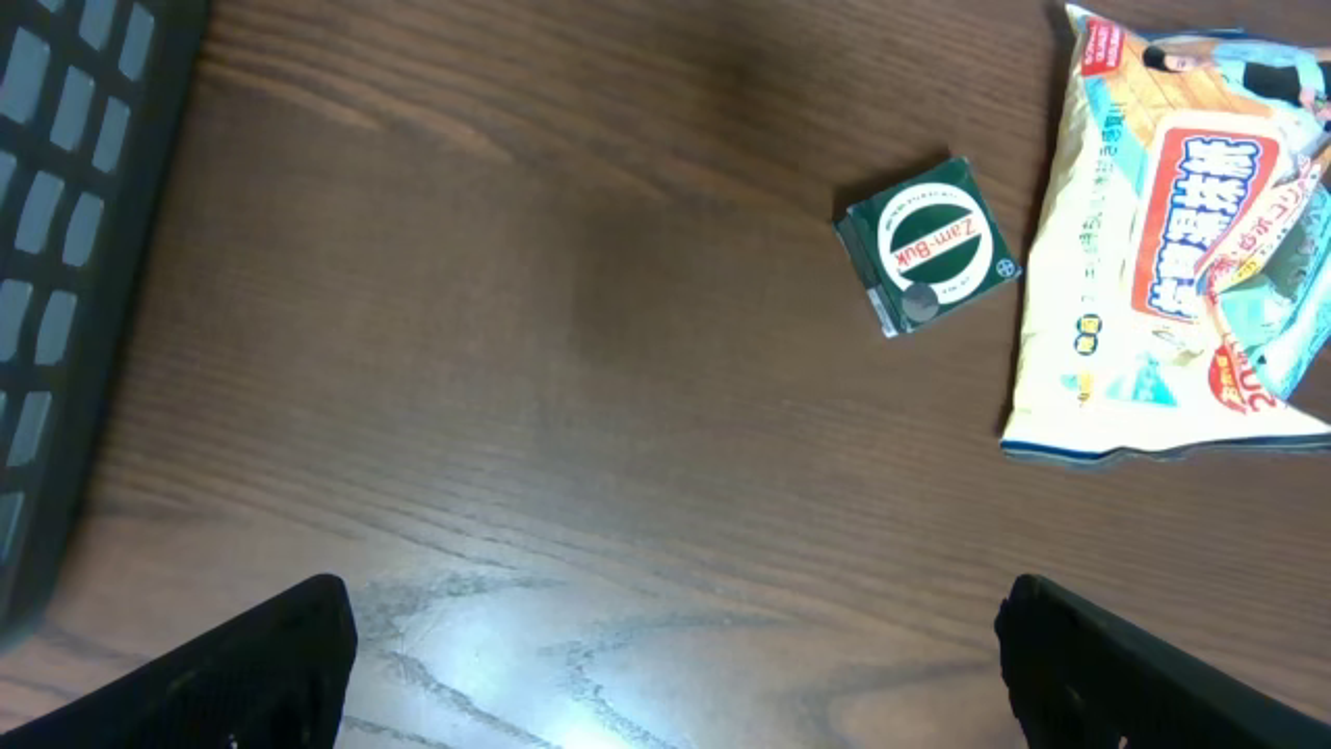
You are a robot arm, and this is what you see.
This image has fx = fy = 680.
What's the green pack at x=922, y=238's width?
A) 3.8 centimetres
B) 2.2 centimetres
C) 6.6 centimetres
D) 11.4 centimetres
C)
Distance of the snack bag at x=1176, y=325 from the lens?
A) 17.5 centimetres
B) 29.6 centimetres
B)
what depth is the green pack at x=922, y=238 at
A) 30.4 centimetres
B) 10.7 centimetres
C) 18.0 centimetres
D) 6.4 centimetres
A)
